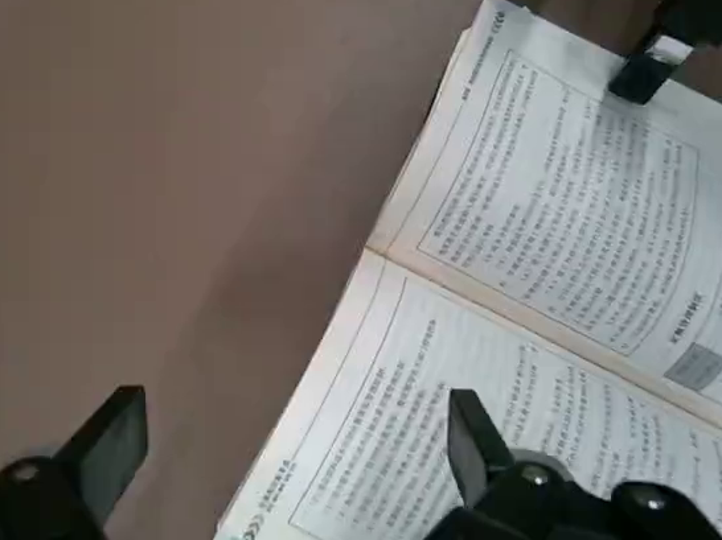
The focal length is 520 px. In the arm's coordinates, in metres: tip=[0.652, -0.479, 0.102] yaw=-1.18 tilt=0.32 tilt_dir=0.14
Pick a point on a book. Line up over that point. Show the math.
Book: at (537, 303)
Going straight down, the gripper lands at: (298, 376)
Error right in the image ~ 0.117 m
Error up in the image ~ 0.032 m
Image right, in the arm's axes = (cos(yaw), sin(yaw)) = (cos(-1.18), sin(-1.18)) = (0.381, -0.925)
Image up, in the arm's axes = (-sin(yaw), cos(yaw)) = (0.925, 0.381)
Move = error right * image right + error up * image up = 0.117 * (0.381, -0.925) + 0.032 * (0.925, 0.381) = (0.074, -0.096) m
New position = tip + move = (0.652, -0.479) + (0.074, -0.096) = (0.726, -0.575) m
Length of the move = sqrt(0.074**2 + (-0.096)**2) = 0.121 m
Already lined up (within 0.02 m)? 0.121 >= 0.02, so no
